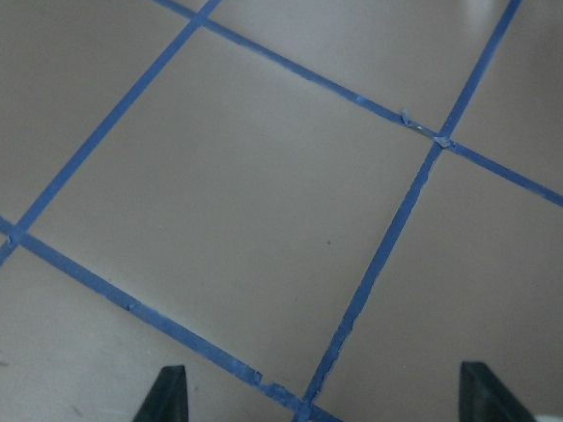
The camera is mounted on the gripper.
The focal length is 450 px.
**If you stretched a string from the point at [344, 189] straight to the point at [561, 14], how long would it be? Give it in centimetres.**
About 29.9 centimetres.

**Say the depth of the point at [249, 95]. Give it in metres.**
0.388 metres or so.

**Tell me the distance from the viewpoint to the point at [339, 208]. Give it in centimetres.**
Somewhere near 35.2 centimetres.

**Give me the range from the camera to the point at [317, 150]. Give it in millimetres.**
Its depth is about 370 millimetres.

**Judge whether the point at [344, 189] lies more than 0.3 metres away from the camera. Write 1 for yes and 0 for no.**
1

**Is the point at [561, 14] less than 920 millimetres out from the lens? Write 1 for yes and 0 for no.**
1

